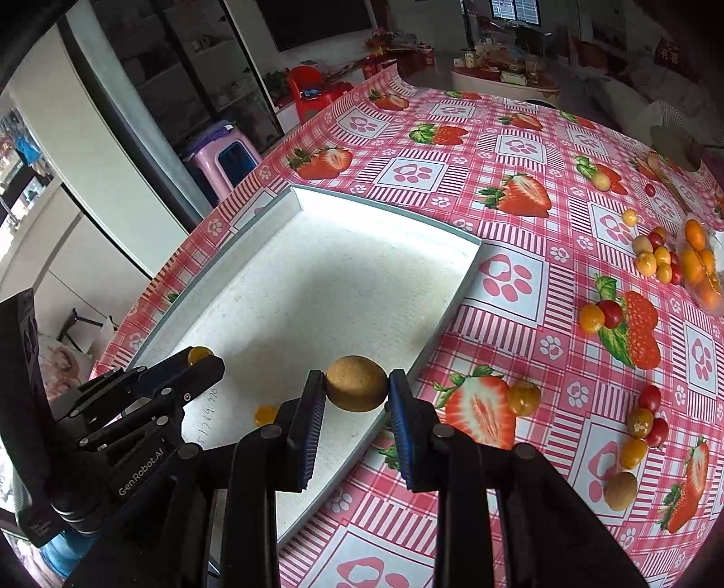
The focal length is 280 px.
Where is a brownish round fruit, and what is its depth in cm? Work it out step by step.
Position in the image: (355, 380)
Opposite edges: (326, 384), (387, 384)
Span in the image = 387 - 326 = 61 px
True span ~ 2.5 cm
Depth = focal length * true span / span in the image = 280 * 2.5 / 61 = 11.5 cm
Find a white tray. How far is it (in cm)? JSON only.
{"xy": [328, 276], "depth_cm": 23.6}
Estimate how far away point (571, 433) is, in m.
0.128
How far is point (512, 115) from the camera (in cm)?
34.5
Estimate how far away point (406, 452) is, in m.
0.071
